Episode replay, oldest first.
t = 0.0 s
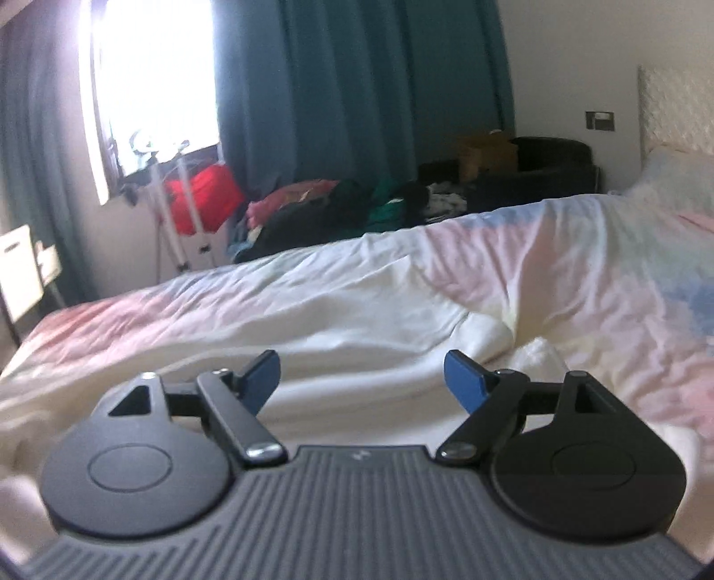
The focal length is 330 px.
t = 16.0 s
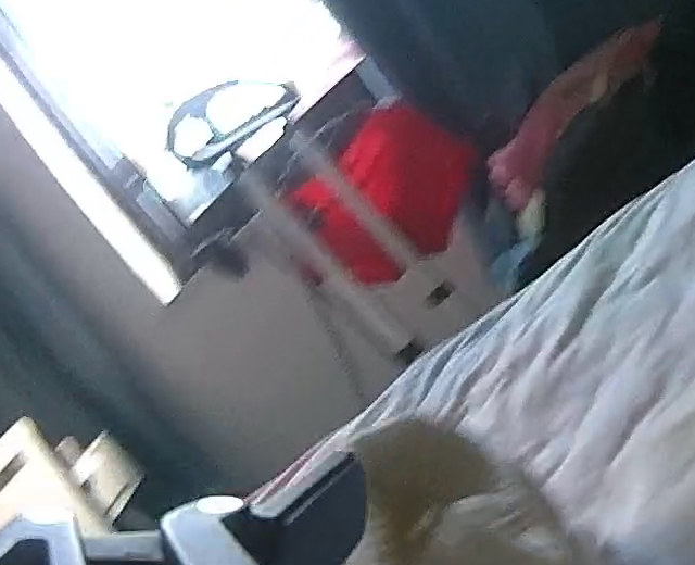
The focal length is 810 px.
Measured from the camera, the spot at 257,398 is 2.1 m away.
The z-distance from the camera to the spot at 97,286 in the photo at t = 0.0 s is 1.5 m.
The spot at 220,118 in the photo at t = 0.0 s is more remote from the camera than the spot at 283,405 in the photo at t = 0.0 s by 1.0 m.
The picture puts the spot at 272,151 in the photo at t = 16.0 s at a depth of 1.5 m.
